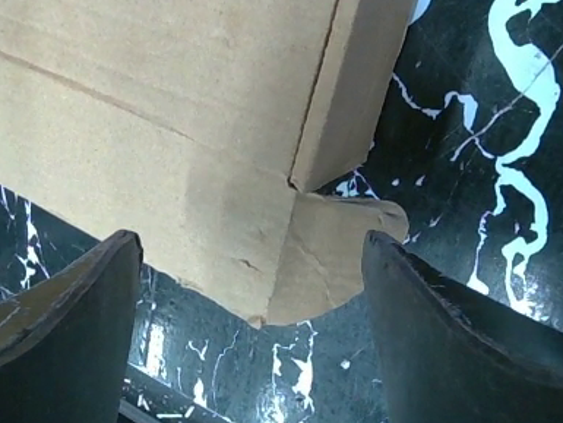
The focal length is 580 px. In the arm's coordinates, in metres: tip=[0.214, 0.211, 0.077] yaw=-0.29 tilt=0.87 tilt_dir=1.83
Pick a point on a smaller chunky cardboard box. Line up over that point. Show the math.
Smaller chunky cardboard box: pixel (164, 2)
Spot straight below the gripper: (276, 237)
Error right in the picture ≈ -0.035 m
Error up in the picture ≈ 0.065 m
Picture right, in the arm's axes = (cos(yaw), sin(yaw)) = (cos(-0.29), sin(-0.29)) = (0.958, -0.286)
Picture up, in the arm's axes = (-sin(yaw), cos(yaw)) = (0.286, 0.958)
Move = error right × picture right + error up × picture up = -0.035 × (0.958, -0.286) + 0.065 × (0.286, 0.958) = (-0.015, 0.072) m
Goal = tip + move = (0.214, 0.211) + (-0.015, 0.072) = (0.199, 0.283) m
Length of the move = √((-0.015)² + 0.072²) = 0.074 m
Lined up before moving (within 0.02 m)? 0.074 ≥ 0.02, so no
